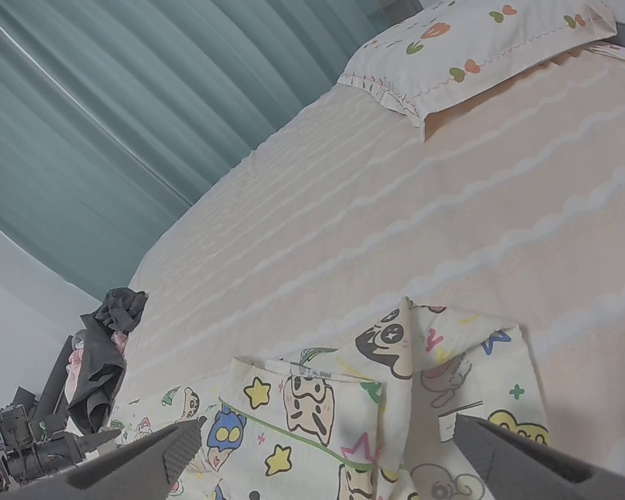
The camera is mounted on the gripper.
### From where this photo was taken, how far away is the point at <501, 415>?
10.7 centimetres

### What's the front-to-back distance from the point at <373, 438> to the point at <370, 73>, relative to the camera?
53.4 centimetres

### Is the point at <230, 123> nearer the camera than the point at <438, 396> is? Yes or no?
no

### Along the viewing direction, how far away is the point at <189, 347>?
38.5 centimetres

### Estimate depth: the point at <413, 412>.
14.0 centimetres

